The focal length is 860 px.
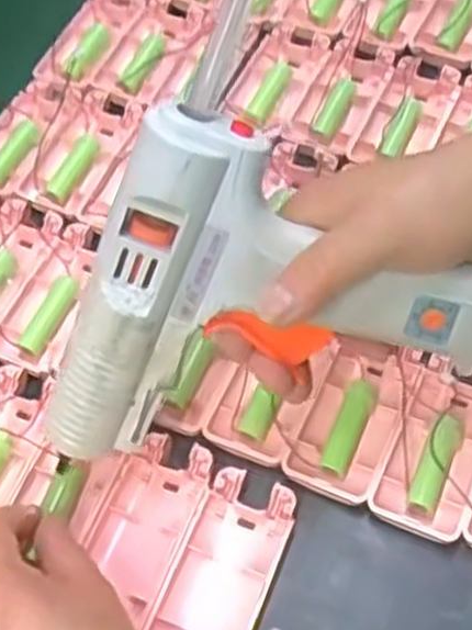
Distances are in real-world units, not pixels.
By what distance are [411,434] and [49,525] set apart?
179mm

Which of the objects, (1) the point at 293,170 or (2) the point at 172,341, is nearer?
(2) the point at 172,341

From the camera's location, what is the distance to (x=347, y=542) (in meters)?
0.42

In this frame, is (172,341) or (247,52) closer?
(172,341)

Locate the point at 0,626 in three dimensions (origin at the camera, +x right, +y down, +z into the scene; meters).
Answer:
(-0.092, 0.121, 0.342)

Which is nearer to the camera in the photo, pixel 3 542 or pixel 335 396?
pixel 3 542

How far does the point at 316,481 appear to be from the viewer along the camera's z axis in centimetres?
42.1

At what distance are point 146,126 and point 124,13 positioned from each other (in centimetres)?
35.0

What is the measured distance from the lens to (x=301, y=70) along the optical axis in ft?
1.90

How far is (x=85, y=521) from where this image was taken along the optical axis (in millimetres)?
425

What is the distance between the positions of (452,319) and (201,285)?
10.5cm

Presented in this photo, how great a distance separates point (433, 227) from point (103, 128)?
0.31 metres

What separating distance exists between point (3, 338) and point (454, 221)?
0.27 metres

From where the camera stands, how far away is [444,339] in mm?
359

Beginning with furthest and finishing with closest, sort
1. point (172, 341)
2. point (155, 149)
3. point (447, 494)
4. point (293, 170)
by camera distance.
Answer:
point (293, 170), point (447, 494), point (172, 341), point (155, 149)

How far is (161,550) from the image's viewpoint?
41.6cm

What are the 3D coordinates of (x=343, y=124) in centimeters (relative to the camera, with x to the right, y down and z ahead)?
(6.8, -12.1, 54.3)

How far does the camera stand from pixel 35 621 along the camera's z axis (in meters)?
0.34

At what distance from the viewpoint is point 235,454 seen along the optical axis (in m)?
0.44

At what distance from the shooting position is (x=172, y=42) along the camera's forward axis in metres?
0.60

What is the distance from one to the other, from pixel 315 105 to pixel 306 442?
0.23m

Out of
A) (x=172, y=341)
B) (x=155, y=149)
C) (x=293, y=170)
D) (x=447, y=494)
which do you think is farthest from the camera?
(x=293, y=170)

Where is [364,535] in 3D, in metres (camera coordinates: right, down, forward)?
(0.063, 0.107, 0.418)
